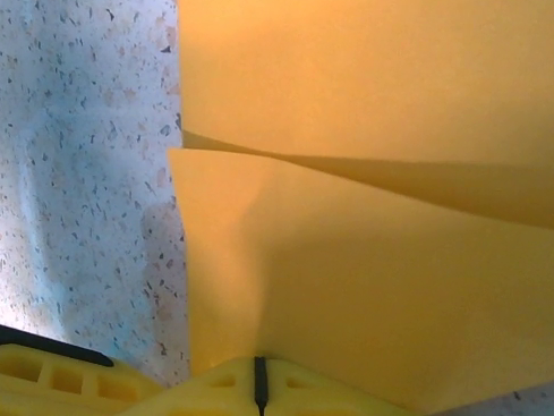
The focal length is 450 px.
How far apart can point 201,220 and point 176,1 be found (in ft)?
0.15

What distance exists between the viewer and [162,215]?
0.346 ft

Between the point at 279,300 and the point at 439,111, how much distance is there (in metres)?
0.04

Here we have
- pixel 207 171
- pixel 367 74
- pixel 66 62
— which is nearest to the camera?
pixel 367 74

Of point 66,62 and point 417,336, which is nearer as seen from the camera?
point 417,336

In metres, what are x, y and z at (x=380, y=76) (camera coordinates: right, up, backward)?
(0.015, 0.020, -0.067)

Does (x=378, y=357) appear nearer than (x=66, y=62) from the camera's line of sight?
Yes

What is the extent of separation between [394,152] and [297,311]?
3.4 centimetres

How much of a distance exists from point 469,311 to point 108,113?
93mm

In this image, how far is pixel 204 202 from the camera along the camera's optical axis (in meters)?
0.09

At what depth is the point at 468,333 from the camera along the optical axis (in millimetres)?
64

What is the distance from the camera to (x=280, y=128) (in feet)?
0.26

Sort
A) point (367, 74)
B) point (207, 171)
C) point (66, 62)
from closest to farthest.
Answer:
1. point (367, 74)
2. point (207, 171)
3. point (66, 62)

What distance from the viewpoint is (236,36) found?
8.2 cm

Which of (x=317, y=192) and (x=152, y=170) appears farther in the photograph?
(x=152, y=170)

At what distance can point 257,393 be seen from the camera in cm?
7.3

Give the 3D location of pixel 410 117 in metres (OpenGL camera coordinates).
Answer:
(0.019, 0.013, -0.065)

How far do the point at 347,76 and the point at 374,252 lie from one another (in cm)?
2.8

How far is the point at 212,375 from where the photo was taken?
0.08 meters

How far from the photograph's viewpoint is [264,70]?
0.260 feet

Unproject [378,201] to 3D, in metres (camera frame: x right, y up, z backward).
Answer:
(0.015, 0.001, -0.068)

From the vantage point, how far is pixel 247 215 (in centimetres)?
8.5

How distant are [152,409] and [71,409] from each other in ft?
0.12
